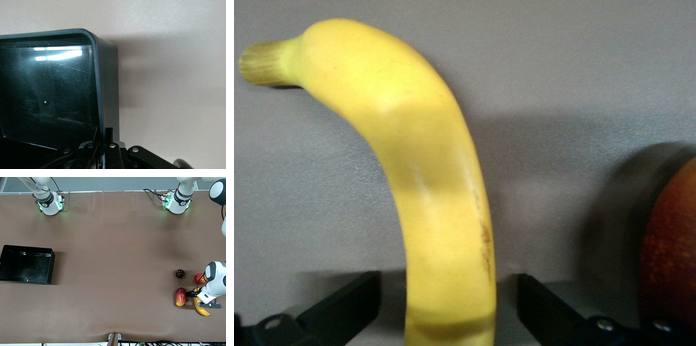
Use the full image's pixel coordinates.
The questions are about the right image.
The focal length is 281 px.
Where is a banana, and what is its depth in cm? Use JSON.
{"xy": [440, 202], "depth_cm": 9.5}
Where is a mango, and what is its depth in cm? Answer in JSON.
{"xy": [670, 252], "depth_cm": 9.6}
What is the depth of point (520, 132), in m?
0.131
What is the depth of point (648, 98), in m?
0.129
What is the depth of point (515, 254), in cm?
13.4
